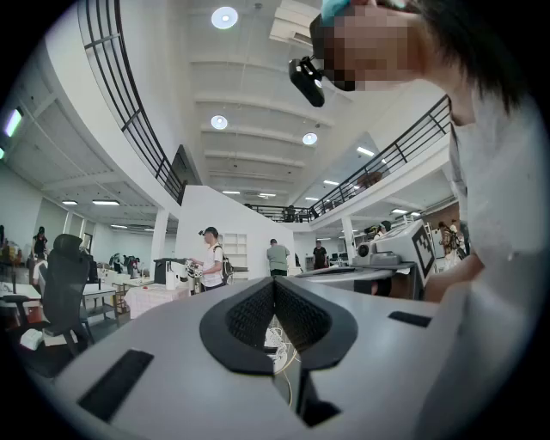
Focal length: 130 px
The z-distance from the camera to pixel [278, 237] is 4.53 meters.
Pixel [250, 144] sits 5.44 meters from the camera.
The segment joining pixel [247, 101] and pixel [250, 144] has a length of 2.04 meters.
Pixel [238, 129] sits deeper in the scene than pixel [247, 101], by 1.08 meters.
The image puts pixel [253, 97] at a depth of 3.44 meters.
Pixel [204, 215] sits 4.03 meters from the camera.
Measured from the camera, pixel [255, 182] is 8.00 meters away.
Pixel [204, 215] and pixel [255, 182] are 4.66 meters apart.
